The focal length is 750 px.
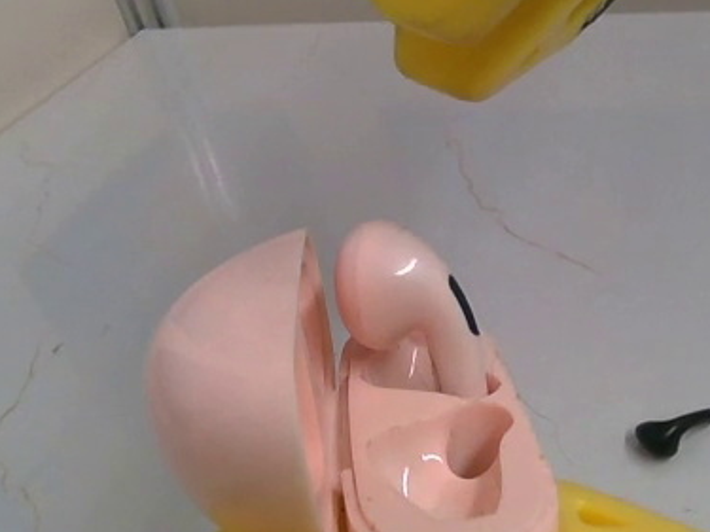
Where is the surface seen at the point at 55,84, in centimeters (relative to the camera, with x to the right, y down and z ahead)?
(-27.5, -16.9, 72.1)

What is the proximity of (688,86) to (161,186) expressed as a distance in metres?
0.353

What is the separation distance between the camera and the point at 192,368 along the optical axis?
6.7 centimetres

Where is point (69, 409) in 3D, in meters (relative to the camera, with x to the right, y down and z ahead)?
(-0.130, 0.066, 0.360)

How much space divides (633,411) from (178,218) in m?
0.299

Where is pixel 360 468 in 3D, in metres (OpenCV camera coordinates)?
(0.001, 0.020, 0.073)

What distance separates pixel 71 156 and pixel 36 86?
0.572ft

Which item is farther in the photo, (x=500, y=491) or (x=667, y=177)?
(x=667, y=177)

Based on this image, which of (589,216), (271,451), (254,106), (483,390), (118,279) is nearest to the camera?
(271,451)

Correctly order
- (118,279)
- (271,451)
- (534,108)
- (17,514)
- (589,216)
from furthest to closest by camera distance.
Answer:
(534,108), (118,279), (589,216), (17,514), (271,451)

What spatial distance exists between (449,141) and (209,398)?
42.5cm

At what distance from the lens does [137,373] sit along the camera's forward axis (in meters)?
0.368

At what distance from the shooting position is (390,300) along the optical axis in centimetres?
8.5

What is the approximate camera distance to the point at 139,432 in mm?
339

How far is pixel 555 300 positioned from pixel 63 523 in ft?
0.745

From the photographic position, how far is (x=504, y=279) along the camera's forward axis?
0.361m

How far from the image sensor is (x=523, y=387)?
12.13 inches

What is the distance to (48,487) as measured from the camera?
0.327 meters

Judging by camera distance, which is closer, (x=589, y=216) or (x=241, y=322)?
(x=241, y=322)

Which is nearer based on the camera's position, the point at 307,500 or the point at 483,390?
the point at 307,500

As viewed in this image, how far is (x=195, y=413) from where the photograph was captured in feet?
0.214

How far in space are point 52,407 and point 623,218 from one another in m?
0.295

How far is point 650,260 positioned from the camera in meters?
0.348
